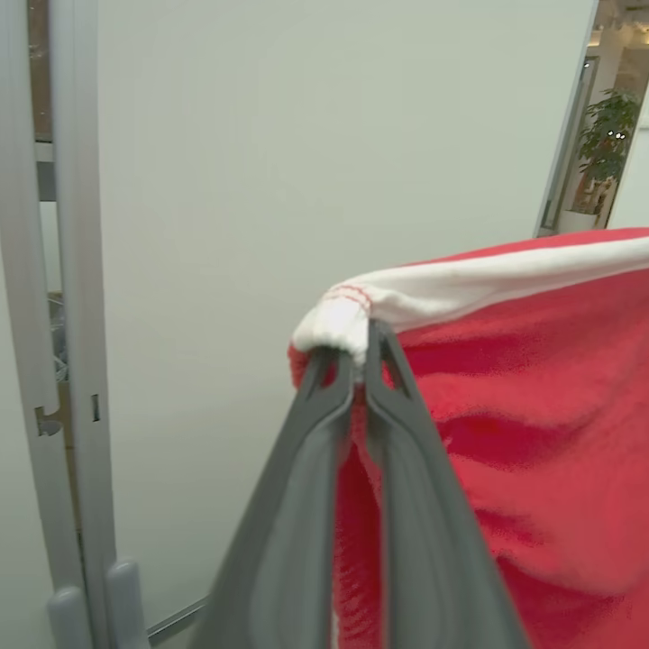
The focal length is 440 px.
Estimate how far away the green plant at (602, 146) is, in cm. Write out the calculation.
Physical span ≈ 107.5 cm
Edges: (585, 211), (618, 89)
Span in the image = √((618 - 585)² + (211 - 89)²) = 126 px
Distance = focal length × physical span / span in the image = 440 × 107.5 / 126 = 375.4 cm
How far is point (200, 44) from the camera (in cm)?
44.0
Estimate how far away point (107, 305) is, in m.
0.464
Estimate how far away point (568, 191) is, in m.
4.354
